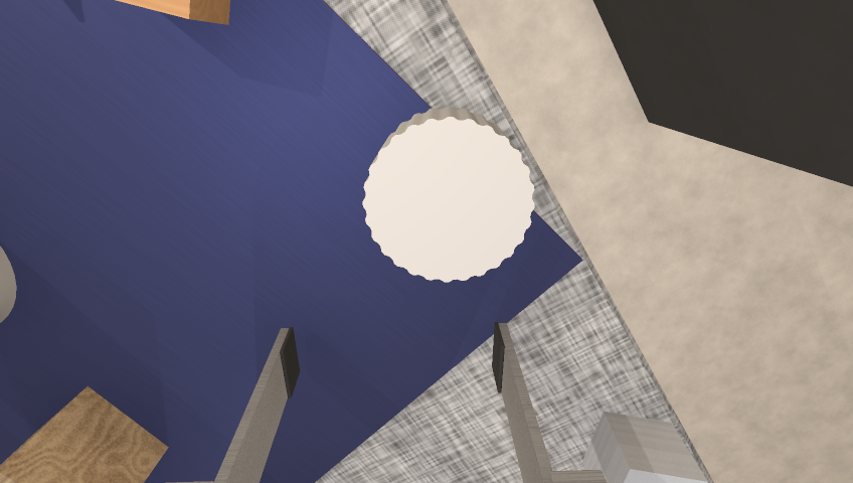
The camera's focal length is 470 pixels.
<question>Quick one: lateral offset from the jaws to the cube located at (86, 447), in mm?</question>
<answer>129 millimetres to the left</answer>
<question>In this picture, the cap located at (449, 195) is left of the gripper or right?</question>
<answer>Right</answer>
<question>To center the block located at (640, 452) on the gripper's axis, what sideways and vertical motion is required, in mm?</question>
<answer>99 millimetres to the right, 36 millimetres down</answer>
